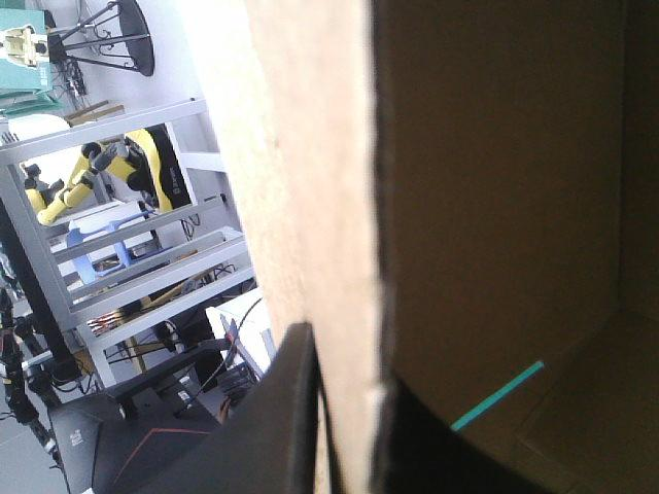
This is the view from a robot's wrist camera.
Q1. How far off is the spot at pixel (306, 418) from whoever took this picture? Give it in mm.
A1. around 78 mm

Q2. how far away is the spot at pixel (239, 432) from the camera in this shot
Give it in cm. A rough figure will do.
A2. around 7 cm

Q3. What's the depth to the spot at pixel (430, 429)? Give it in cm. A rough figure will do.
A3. around 7 cm

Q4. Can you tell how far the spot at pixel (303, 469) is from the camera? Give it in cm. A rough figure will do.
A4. around 6 cm

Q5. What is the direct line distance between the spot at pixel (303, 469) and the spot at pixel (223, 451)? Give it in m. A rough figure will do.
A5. around 0.01 m

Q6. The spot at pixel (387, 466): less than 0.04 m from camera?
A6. no

